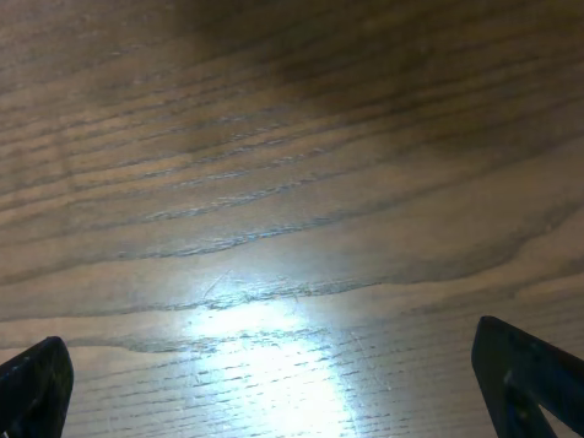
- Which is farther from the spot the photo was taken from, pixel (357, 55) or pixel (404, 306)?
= pixel (404, 306)
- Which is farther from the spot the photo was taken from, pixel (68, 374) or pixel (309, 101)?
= pixel (309, 101)
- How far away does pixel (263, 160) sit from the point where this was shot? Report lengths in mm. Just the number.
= 156
